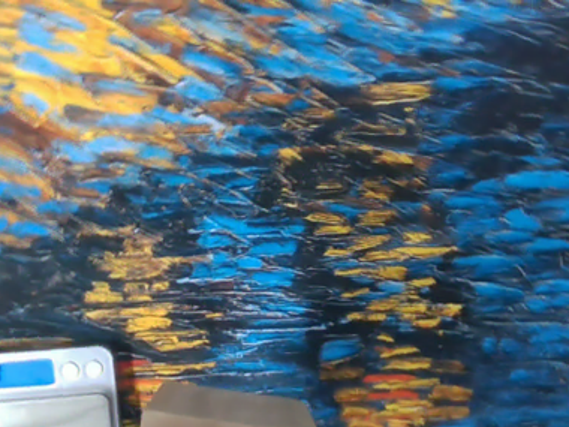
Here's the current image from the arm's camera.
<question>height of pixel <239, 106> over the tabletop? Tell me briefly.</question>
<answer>Its height is 0 millimetres.</answer>
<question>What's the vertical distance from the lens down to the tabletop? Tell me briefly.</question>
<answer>It's 353 millimetres up.</answer>
